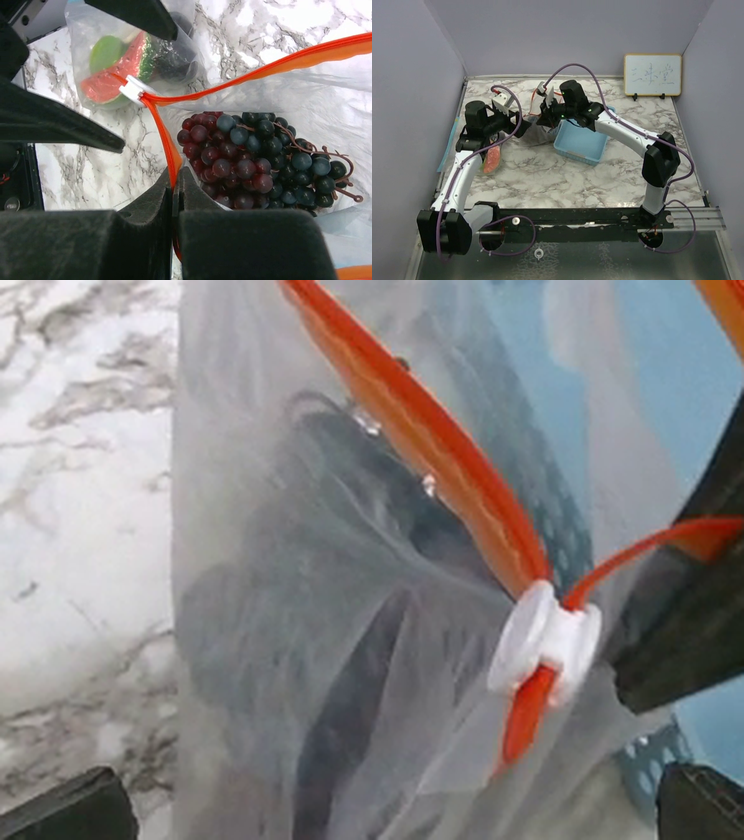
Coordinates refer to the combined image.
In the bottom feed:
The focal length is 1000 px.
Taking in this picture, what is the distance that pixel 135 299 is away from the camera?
0.479m

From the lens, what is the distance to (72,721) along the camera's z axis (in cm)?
38.1

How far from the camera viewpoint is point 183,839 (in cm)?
34.8

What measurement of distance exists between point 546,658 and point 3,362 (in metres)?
0.375

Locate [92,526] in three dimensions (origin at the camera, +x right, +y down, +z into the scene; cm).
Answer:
(-11.4, -1.3, 42.2)

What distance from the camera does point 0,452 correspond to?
43.6 cm

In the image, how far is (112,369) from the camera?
46.0 cm

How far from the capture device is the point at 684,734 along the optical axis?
331 mm

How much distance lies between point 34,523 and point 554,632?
31.9 cm

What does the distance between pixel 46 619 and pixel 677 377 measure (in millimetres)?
305

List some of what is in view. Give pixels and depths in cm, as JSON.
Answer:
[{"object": "white slider", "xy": [537, 647], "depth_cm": 14.8}]

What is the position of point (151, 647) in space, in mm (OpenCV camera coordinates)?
(-86, 35, 397)

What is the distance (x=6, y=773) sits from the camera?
370 mm

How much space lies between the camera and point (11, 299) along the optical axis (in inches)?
18.68
